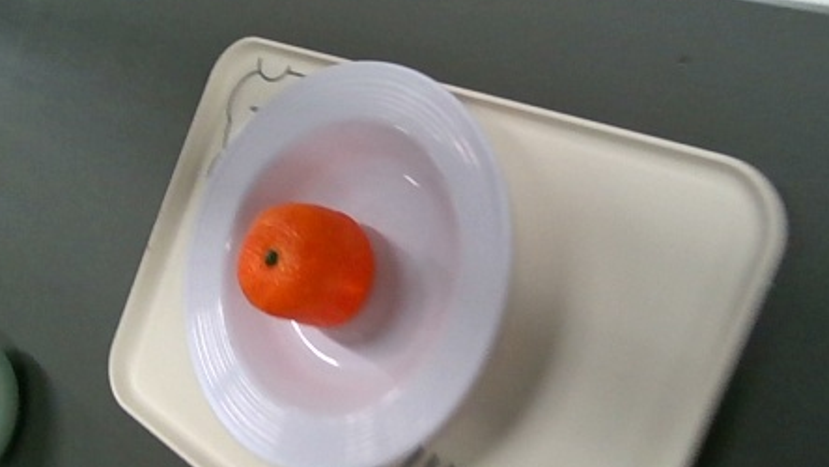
[request] Give a pixel on a cream tray, and its distance along the optical axis in inches. Write "null" for anything that's not in the picture.
[reply] 641,290, 12.8 inches
[request] Where in the image can you see the orange? Write "null" for anything that's not in the picture.
[reply] 309,262
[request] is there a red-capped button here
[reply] No.
